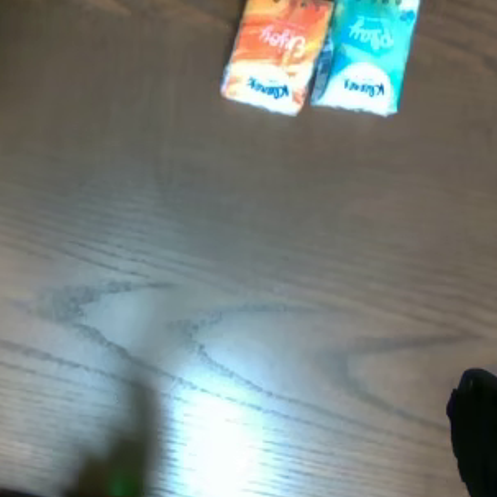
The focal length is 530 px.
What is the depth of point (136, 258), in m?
0.386
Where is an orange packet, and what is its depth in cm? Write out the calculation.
Pixel: (284, 25)
Edge pixels: (237, 37), (313, 60)
Span in pixels = √((313 − 237)² + (60 − 37)²) = 79 px
Actual span ≈ 5.0 cm
Distance = focal length × actual span ÷ span in pixels = 530 × 5.0 ÷ 79 = 33.5 cm
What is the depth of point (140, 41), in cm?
36.6
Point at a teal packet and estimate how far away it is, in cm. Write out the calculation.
Pixel: (360, 68)
Edge pixels: (326, 42), (405, 58)
Span in pixels = √((405 − 326)² + (58 − 42)²) = 81 px
Actual span ≈ 4.9 cm
Distance = focal length × actual span ÷ span in pixels = 530 × 4.9 ÷ 81 = 32.1 cm
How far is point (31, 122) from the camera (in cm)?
37.7
